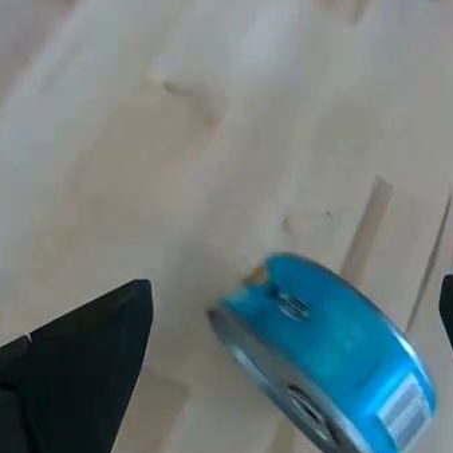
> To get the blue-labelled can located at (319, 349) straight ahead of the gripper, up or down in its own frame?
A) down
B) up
A
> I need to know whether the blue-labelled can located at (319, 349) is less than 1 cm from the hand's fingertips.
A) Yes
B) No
B
